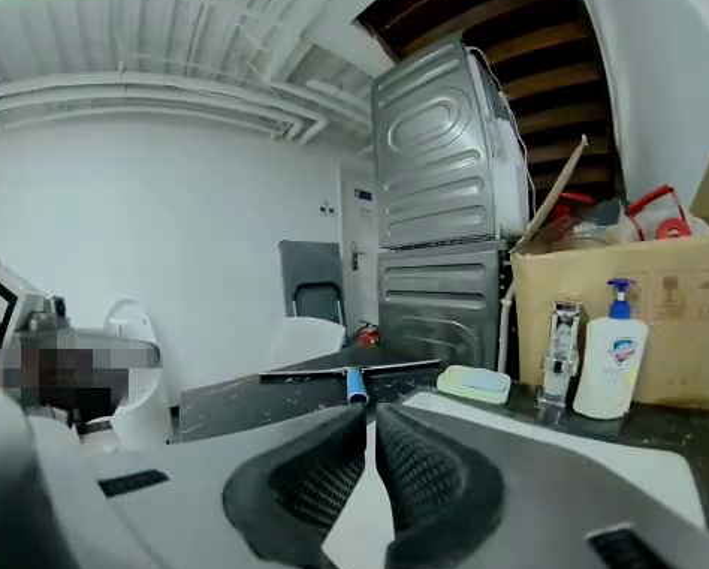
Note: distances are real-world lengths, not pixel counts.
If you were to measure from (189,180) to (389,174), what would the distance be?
1831 mm

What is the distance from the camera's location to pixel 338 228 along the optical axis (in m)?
2.644

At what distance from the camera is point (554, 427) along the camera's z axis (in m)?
0.218

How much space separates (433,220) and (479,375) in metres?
0.556

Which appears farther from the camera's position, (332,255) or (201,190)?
(332,255)

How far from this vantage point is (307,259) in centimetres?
218.0

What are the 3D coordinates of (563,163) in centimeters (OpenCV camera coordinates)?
(173.5, -104.2, 133.4)

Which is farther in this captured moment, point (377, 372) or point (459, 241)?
point (459, 241)

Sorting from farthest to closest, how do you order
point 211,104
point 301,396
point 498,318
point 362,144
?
point 362,144 > point 211,104 > point 498,318 > point 301,396

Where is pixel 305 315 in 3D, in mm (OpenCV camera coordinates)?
(-473, 297, 2163)

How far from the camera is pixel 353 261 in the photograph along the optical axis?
278.0 cm

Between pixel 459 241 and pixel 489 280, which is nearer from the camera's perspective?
pixel 489 280

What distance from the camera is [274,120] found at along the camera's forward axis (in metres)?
1.978

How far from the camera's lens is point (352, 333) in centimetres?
276.4

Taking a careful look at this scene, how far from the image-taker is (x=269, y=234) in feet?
6.991

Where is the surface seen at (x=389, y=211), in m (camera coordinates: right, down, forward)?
(0.142, -0.298, 0.895)

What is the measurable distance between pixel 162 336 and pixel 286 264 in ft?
4.059

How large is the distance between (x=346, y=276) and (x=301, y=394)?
2.334m

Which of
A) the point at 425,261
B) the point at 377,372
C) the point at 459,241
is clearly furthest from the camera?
the point at 425,261

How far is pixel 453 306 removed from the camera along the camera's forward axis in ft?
2.363

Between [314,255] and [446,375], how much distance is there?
1979mm

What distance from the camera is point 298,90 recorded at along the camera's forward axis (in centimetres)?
156.0

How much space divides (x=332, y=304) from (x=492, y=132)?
2.022 metres
